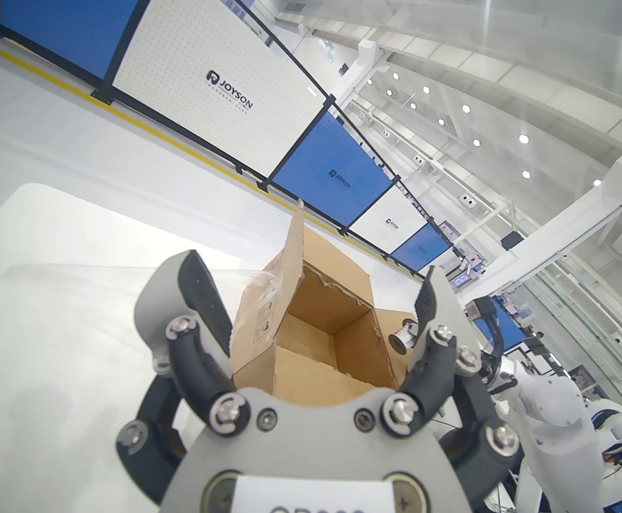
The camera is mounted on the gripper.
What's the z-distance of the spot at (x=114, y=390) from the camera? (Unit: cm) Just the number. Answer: 28.1
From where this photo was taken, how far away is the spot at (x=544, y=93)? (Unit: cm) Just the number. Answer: 573.9
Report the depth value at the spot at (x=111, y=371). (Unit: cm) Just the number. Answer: 29.0
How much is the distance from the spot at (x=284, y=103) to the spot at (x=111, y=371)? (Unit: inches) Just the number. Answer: 93.0
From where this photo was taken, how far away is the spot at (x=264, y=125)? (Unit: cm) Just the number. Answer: 216.1
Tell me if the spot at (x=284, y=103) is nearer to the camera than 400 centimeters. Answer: Yes
